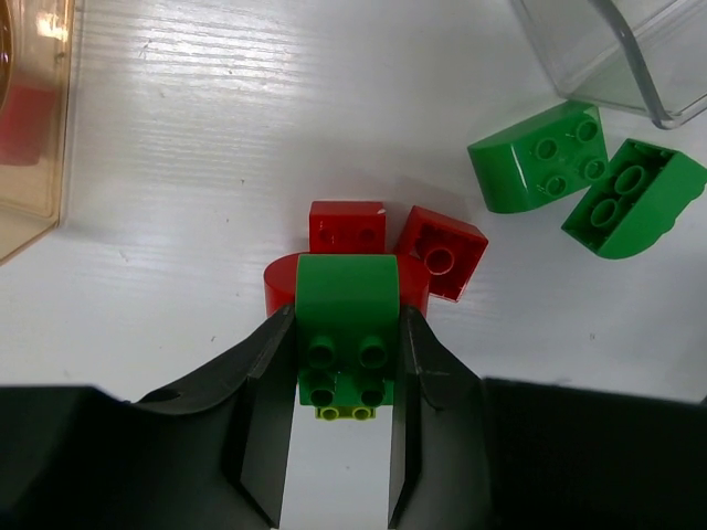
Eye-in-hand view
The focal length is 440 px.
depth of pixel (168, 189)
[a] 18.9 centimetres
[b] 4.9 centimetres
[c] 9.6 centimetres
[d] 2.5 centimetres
a
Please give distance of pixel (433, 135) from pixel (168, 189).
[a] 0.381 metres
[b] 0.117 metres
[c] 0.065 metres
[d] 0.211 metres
b
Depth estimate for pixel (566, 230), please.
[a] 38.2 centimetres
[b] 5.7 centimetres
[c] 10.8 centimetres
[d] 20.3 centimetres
d
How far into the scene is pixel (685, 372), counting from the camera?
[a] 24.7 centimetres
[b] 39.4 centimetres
a
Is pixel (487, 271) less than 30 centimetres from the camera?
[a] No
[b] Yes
b
